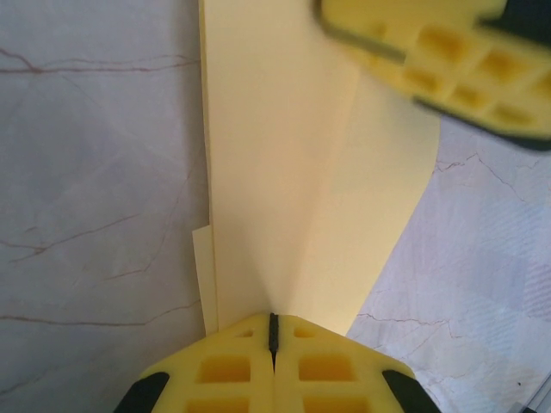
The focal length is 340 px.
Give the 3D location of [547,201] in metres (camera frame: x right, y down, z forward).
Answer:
(0.206, -0.004, 0.249)

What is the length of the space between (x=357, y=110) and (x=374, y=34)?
29 millimetres

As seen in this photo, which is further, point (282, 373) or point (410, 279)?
point (410, 279)

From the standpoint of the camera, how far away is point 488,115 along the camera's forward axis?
0.084m

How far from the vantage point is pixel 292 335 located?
77mm

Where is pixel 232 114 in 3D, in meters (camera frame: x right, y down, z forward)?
(-0.008, -0.020, 0.074)

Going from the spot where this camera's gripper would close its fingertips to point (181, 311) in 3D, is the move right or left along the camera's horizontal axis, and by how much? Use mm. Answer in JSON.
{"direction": "left", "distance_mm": 21}

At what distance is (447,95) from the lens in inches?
3.27

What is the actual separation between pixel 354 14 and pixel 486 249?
173 millimetres

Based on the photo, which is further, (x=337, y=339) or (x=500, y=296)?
(x=500, y=296)

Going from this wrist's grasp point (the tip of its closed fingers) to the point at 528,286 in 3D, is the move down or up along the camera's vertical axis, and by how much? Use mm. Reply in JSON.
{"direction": "down", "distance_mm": 28}

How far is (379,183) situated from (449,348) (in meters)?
0.128

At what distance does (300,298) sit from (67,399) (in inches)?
2.41

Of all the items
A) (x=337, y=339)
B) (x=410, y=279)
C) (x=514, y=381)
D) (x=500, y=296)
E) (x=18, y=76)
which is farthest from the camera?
(x=514, y=381)

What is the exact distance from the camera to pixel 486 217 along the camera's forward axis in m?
0.180

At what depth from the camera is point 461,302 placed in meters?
0.183

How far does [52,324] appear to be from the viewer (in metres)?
0.061

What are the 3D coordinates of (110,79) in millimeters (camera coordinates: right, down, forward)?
(-28, -22, 59)

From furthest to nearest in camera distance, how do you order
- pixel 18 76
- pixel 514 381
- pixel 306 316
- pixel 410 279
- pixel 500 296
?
pixel 514 381
pixel 500 296
pixel 410 279
pixel 306 316
pixel 18 76

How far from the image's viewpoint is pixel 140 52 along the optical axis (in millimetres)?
61

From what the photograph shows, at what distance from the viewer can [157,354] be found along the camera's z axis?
7.5 cm

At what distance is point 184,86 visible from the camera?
0.220ft

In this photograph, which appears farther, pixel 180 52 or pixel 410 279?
pixel 410 279

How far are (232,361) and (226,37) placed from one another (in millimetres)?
67

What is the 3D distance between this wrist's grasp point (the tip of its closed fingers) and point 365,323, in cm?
4.9

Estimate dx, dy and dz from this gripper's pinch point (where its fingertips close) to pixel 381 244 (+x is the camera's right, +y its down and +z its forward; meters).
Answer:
(0.040, -0.022, 0.030)
